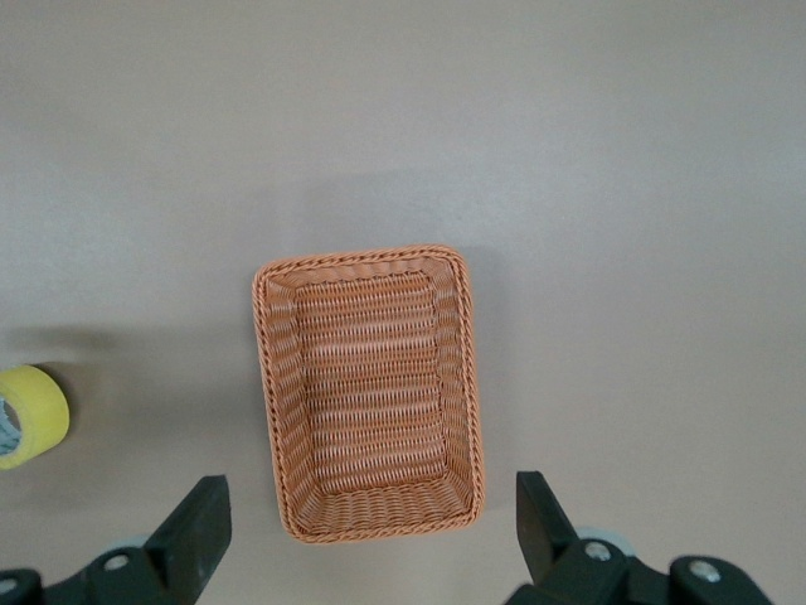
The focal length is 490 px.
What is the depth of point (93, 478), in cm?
62.7
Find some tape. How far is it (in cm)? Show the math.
Pixel: (32, 417)
Edge pixels: (35, 367), (35, 456)
Apparent size = 456 - 367 = 89 px
Physical size ≈ 10.5 cm
Depth = focal length · physical size / apparent size = 490 · 10.5 / 89 = 57.8 cm
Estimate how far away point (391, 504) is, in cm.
61.3
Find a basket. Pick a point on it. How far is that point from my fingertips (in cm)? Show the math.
Where the fingertips would meet: pixel (373, 482), depth ≈ 16.4 cm
Basket: pixel (368, 392), depth ≈ 61.9 cm
Forward = object depth - fingertip depth = 61.9 - 16.4 = 45.5 cm
Right of the fingertips ≈ -3.7 cm
Down from the fingertips ≈ 5.2 cm
Total distance = √(forward² + right² + down²) = √(45.5² + (-3.7)² + 5.2²) = 45.9 cm
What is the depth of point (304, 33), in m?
0.575
